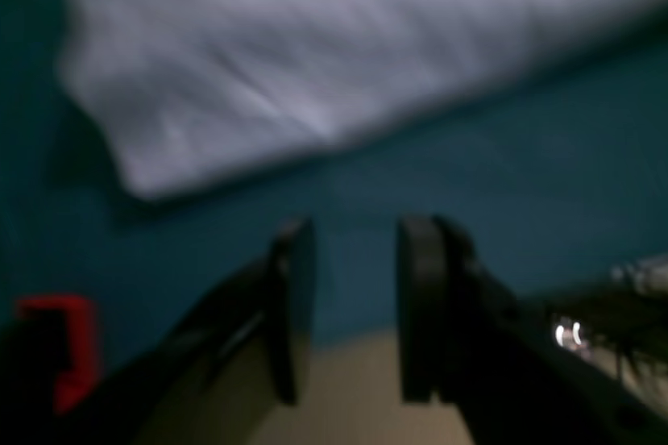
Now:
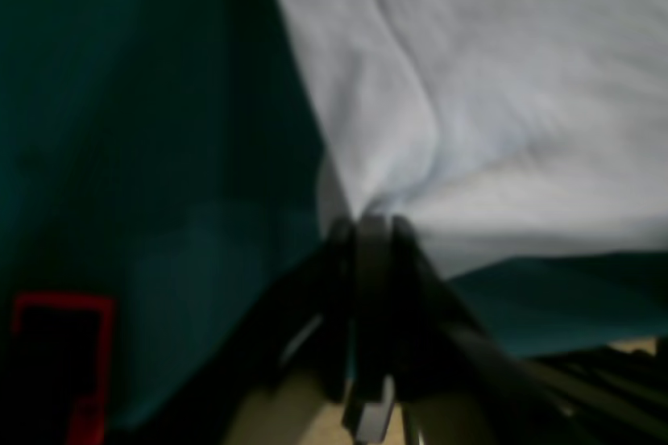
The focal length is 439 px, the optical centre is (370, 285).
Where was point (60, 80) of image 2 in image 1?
[19, 137]
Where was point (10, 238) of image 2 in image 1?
[11, 260]
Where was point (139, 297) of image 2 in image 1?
[96, 292]
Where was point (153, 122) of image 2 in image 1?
[79, 150]
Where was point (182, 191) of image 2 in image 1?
[108, 199]
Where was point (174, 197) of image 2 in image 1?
[104, 206]
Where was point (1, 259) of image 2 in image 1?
[9, 277]
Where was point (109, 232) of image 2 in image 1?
[68, 243]
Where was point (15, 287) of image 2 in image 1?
[19, 296]
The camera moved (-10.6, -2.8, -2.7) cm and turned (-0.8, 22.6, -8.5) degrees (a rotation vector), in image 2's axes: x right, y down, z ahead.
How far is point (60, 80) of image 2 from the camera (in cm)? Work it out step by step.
Match in image 1: (19, 137)
Lens distortion: small
Corrected for the turn = (19, 137) rotated by (0.8, -22.6, 8.5) degrees = (-380, -60)
Shift in x = -380 - 60 = -440 px
Pixels from centre = -380 - 370 = -750 px
Depth = (focal length * move right - pixels from centre * move ahead) / shift = (439 * (-10.6) - (-750) * (-2.7)) / (-440) = (-4653.4 - 2025) / (-440) = -6678.4 / (-440) = 15.2 cm
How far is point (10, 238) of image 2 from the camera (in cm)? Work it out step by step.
Match in image 1: (11, 260)
Lens distortion: small
Corrected for the turn = (11, 260) rotated by (0.8, -22.6, 8.5) degrees = (-436, 131)
Shift in x = -436 - 10 = -446 px
Pixels from centre = -436 - 370 = -806 px
Depth = (focal length * move right - pixels from centre * move ahead) / shift = (439 * (-10.6) - (-806) * (-2.7)) / (-446) = (-4653.4 - 2176.2) / (-446) = -6829.6 / (-446) = 15.3 cm
